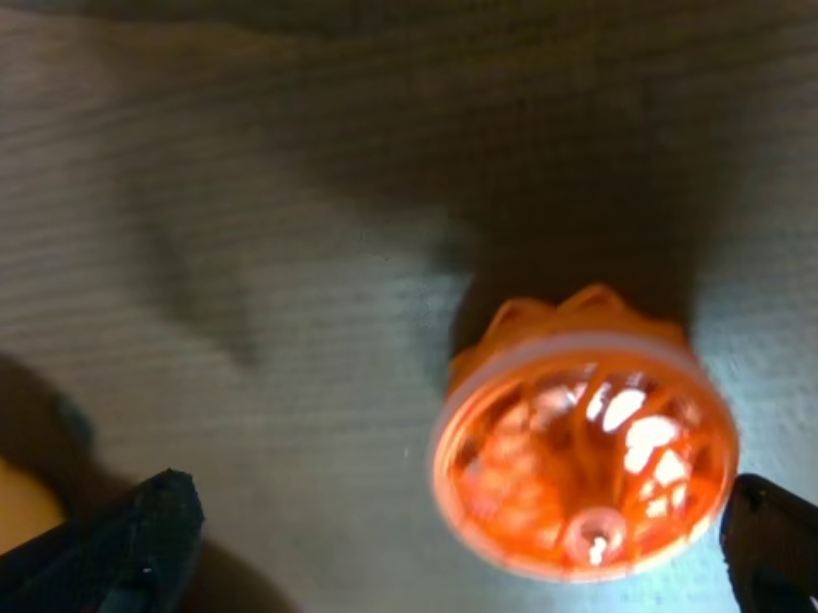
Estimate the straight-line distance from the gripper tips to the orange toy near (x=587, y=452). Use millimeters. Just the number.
26

